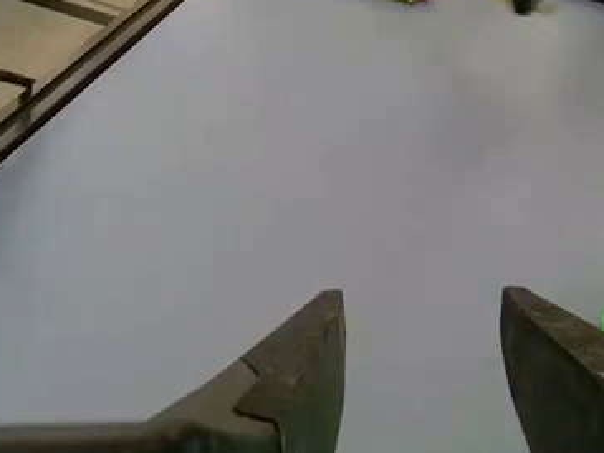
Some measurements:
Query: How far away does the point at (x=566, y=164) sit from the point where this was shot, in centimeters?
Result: 30.9 cm
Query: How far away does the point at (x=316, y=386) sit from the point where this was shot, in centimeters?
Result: 7.8 cm
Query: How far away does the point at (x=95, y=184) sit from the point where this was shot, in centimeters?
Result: 26.8 cm
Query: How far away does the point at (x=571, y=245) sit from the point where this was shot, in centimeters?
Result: 26.7 cm
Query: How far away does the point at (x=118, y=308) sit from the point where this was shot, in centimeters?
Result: 22.5 cm
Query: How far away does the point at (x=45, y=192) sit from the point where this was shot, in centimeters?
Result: 26.1 cm
